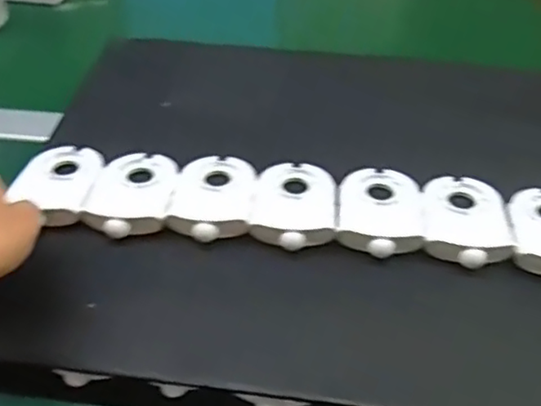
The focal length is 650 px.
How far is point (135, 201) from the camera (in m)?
0.462
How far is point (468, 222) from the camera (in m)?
0.446
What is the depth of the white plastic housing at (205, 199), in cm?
46.9
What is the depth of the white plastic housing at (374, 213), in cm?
45.3
